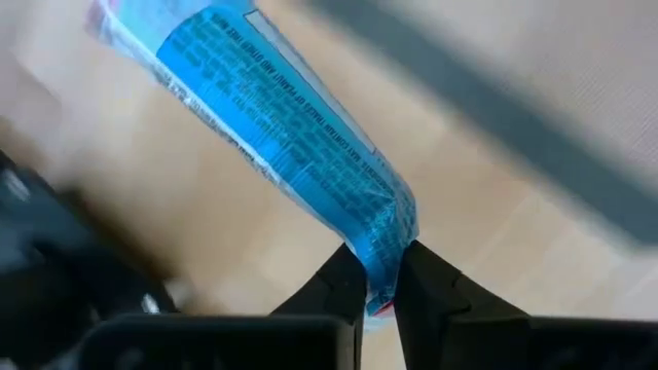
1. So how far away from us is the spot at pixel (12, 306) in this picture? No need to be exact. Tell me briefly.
Around 6 inches.
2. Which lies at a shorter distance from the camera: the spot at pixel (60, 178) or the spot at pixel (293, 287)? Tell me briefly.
Pretty sure it's the spot at pixel (293, 287).
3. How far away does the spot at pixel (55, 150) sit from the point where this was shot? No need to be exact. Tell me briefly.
It's 7 inches away.
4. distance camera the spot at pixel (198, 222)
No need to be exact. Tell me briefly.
About 7 inches.
